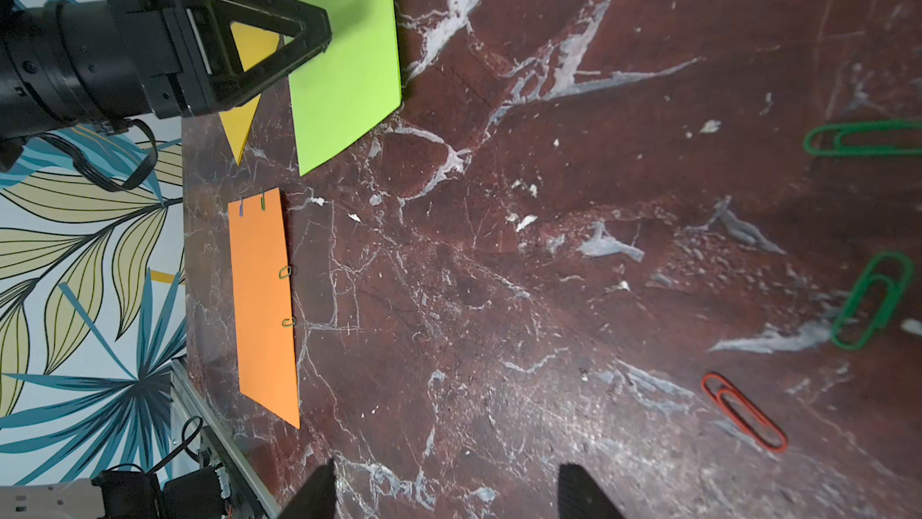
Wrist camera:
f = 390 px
<question>Looking at this wrist camera image, in which direction, left or right, would the lime green document near [345, 89] have to be shifted to sit in line with the gripper?
A) right
B) left</question>
<answer>A</answer>
<question>In image coordinates, must the orange document near [260, 272] move up or down to reach the lime green document near [345, 89]?
A) up
B) down</question>
<answer>A</answer>
<question>Moving the thin red clip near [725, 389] horizontally to reach the orange document near [260, 272]: right or left?
A) right
B) left</question>
<answer>B</answer>
<question>vertically in the picture, does the thin red clip go down or up to reach the lime green document near [345, 89]?
A) up
B) down</question>
<answer>A</answer>
<question>Depth from the camera, the orange document near [260, 272] as reference: is the thin red clip closer or farther?
A) closer
B) farther</question>
<answer>A</answer>
<question>Hey, can you tell me whether the lime green document near [345, 89] is closer to the camera or farther from it than the thin red clip?
A) farther
B) closer</question>
<answer>A</answer>
